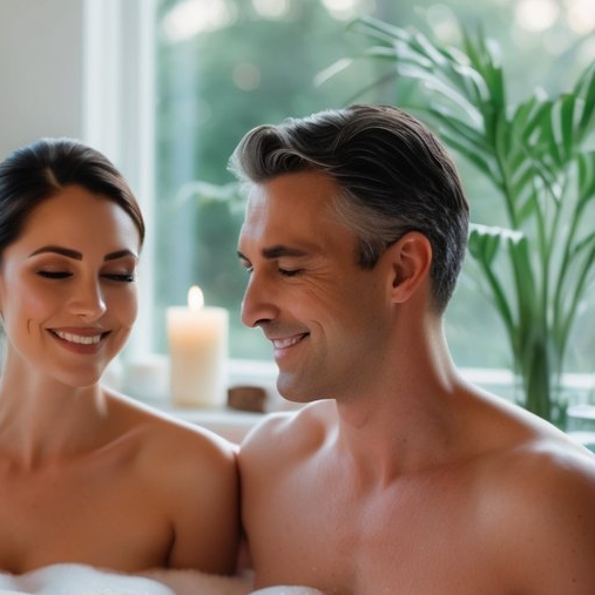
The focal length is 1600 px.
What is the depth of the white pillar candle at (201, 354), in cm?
309.6
